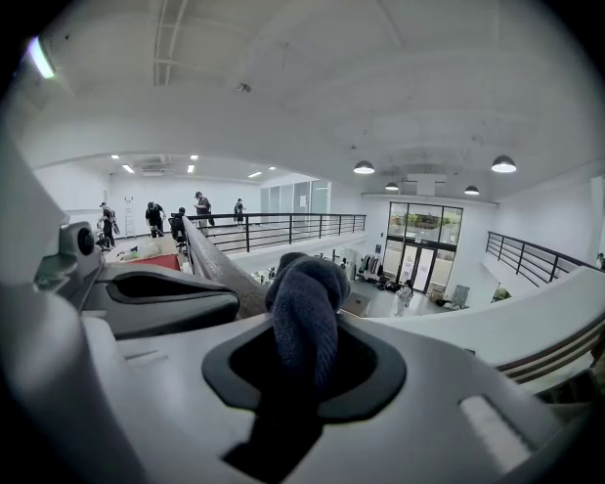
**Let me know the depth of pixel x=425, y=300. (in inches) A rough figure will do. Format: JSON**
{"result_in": 211}

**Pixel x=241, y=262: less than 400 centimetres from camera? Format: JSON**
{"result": true}

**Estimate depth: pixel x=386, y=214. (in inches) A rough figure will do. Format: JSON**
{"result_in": 263}

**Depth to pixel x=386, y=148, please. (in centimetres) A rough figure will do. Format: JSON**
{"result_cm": 372}

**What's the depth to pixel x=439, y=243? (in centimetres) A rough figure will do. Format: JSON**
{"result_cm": 517}

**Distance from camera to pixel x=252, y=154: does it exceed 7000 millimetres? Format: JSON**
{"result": false}

